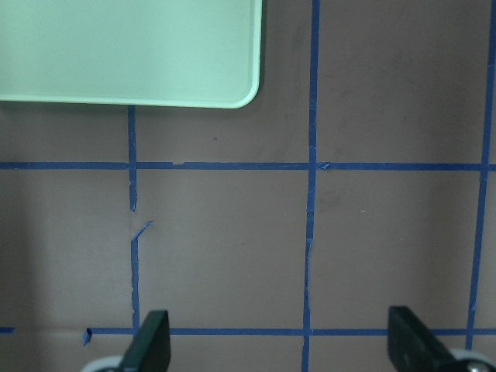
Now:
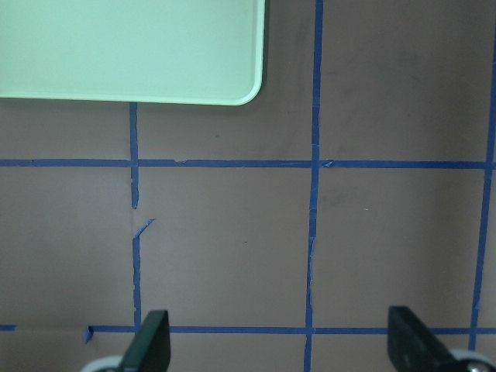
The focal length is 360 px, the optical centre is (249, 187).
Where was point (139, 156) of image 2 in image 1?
[138, 159]
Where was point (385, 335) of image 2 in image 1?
[384, 336]
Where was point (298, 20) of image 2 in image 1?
[295, 24]
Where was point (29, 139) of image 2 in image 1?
[27, 142]
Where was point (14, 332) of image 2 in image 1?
[12, 334]
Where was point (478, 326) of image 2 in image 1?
[474, 327]
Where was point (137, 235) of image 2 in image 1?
[135, 238]
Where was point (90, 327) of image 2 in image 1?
[88, 329]
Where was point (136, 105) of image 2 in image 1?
[134, 108]
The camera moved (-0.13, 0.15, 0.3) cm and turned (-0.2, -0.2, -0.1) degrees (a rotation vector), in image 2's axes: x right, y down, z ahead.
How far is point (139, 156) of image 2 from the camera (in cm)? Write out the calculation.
Match in image 1: (138, 159)
Lens distortion: small
Without the rotation = (138, 159) rotated by (0.2, 0.2, 0.1) degrees = (139, 158)
Disparity in y = 158 - 156 = 2 px, too small to triangulate
Depth by eye ≈ 48.5 cm
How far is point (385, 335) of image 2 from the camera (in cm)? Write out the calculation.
Match in image 1: (384, 336)
Lens distortion: small
Without the rotation = (384, 336) rotated by (0.2, 0.2, 0.1) degrees = (385, 335)
Disparity in x = 385 - 385 = 0 px, too small to triangulate
Depth by eye ≈ 52.2 cm
